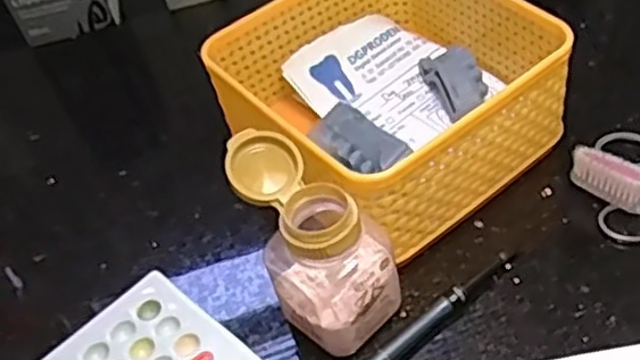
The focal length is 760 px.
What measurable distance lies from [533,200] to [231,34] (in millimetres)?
166

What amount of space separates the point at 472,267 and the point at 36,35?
0.33m

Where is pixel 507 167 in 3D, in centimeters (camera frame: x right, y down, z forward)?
(8.8, -0.6, 35.4)

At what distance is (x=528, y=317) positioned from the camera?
0.32 m

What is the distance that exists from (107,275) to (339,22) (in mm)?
343

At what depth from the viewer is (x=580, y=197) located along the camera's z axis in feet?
1.16

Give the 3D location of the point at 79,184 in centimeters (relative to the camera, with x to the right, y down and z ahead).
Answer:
(-17.5, 0.4, 58.8)

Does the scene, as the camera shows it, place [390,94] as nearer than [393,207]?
No

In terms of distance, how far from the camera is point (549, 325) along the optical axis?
0.31 meters

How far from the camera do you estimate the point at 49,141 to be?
0.57 meters

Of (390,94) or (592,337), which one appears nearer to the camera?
(592,337)

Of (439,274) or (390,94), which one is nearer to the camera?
(439,274)

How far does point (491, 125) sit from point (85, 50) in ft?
0.99

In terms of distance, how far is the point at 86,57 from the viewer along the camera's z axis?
20.70 inches

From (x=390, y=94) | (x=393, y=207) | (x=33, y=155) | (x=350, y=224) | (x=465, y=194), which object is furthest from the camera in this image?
(x=33, y=155)

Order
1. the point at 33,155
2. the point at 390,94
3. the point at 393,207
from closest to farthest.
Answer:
the point at 393,207
the point at 390,94
the point at 33,155

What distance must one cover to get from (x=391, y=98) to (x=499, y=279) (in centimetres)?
12.1

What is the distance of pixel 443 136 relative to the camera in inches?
12.36

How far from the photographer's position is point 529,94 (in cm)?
33.4

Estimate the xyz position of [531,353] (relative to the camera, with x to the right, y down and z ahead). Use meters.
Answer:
(0.086, 0.071, 0.303)

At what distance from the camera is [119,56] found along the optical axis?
0.53m

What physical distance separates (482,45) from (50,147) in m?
0.33

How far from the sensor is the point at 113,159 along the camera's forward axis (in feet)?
1.90
